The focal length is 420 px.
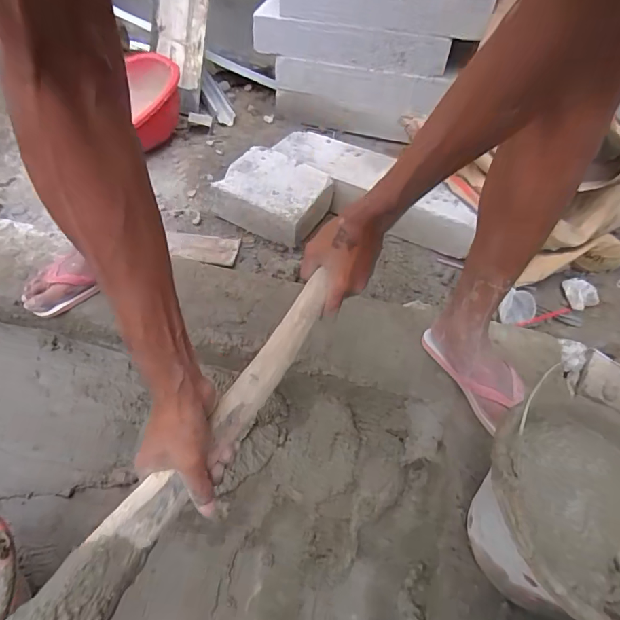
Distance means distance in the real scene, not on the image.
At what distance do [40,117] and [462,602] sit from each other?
0.615 meters

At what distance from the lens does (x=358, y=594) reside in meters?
0.553

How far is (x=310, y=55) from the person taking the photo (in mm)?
1330

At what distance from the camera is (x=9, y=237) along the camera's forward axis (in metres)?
0.831

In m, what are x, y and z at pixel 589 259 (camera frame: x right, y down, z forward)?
(0.657, -0.114, 1.041)

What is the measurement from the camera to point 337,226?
1.634 ft

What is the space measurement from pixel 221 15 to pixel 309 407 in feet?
5.223

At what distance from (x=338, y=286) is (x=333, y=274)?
16 mm

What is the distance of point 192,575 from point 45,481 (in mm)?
272

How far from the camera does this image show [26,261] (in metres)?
0.797

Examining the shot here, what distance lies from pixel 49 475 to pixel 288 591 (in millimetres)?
405

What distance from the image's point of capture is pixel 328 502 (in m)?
0.634

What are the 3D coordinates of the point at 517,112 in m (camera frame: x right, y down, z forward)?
(0.166, -0.156, 0.364)

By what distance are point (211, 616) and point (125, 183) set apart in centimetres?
53.9

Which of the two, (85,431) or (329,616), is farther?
(85,431)

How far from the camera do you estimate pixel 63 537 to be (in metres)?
0.567

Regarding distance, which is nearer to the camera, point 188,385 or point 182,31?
point 188,385

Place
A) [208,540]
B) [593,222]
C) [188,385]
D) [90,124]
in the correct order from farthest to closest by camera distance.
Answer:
[593,222], [208,540], [188,385], [90,124]

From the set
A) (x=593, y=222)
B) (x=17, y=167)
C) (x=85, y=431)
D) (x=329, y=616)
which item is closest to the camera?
(x=329, y=616)

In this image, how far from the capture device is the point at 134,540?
0.344 meters

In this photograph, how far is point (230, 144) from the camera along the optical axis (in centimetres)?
136.1

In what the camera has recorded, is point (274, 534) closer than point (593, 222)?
Yes

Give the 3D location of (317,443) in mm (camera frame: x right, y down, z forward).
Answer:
(12, 228, 697)
